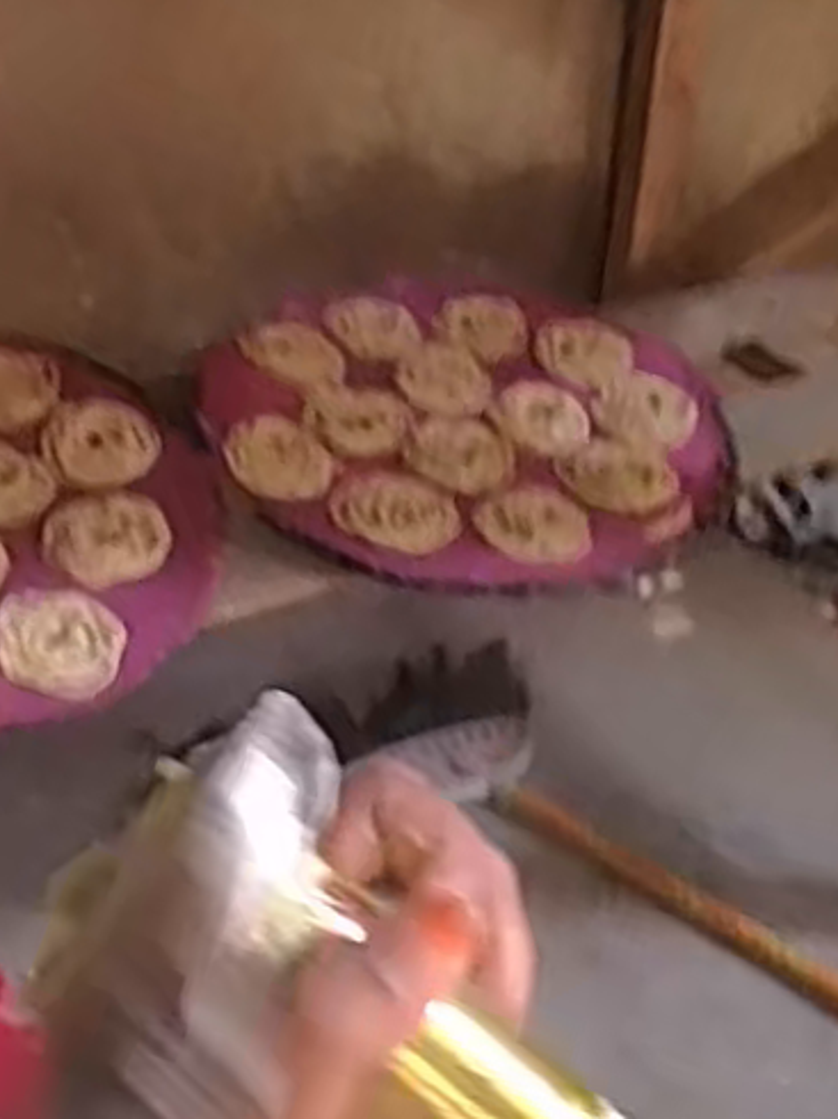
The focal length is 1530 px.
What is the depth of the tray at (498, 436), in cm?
104.8
